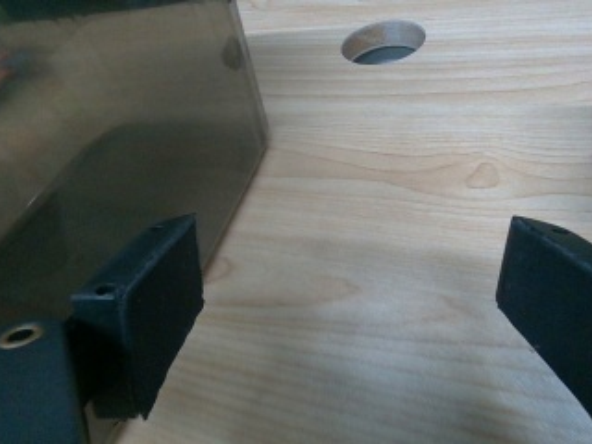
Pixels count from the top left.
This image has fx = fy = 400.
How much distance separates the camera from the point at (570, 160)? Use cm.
I'd estimate 15.0 cm.
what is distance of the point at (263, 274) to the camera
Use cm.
The depth is 15.5 cm.
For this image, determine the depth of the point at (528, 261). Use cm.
I'd say 8.5 cm.
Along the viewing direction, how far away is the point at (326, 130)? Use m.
The camera is 0.199 m from the point at (326, 130).
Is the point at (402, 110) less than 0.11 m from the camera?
no
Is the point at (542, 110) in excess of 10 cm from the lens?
yes
